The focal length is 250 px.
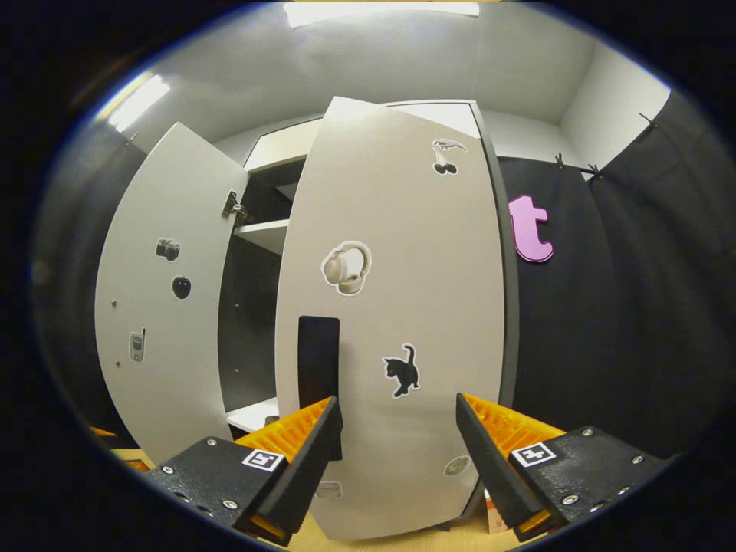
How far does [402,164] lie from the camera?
11.02 inches

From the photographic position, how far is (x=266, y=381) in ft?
1.822

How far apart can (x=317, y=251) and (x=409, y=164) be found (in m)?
0.173

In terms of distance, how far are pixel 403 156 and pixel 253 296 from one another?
47.0 centimetres

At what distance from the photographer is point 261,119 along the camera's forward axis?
1.725 metres

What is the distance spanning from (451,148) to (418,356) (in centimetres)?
32.5

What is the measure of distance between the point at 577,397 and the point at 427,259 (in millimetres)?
783

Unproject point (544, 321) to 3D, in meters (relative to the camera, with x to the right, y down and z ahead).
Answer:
(0.534, 0.157, 0.592)

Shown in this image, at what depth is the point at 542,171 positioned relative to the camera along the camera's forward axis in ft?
2.385

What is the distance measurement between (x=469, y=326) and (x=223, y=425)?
20.81 inches

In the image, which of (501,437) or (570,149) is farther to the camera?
(570,149)

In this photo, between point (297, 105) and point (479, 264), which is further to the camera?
point (297, 105)

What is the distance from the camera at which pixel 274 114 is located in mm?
1687

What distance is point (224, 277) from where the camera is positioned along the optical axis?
44.5cm

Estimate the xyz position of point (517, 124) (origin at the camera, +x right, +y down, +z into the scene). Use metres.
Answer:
(1.124, -1.385, 1.304)

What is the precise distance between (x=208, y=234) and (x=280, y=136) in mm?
316

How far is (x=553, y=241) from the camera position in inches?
25.50

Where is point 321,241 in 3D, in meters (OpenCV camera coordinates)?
(-0.048, -0.041, 0.247)

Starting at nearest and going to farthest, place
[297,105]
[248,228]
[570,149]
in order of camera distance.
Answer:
1. [248,228]
2. [570,149]
3. [297,105]

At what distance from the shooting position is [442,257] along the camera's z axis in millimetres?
263

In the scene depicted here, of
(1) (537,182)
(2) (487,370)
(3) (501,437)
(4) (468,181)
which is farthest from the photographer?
(1) (537,182)

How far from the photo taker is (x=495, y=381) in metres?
0.232

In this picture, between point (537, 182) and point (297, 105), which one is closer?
point (537, 182)
